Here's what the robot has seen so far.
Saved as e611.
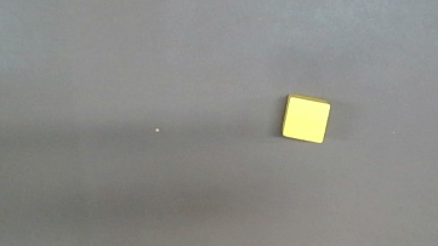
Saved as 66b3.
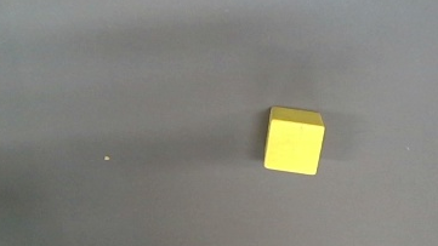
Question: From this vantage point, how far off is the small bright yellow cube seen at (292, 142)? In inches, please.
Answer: 16.9 inches

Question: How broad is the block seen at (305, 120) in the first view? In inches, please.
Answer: 2.1 inches

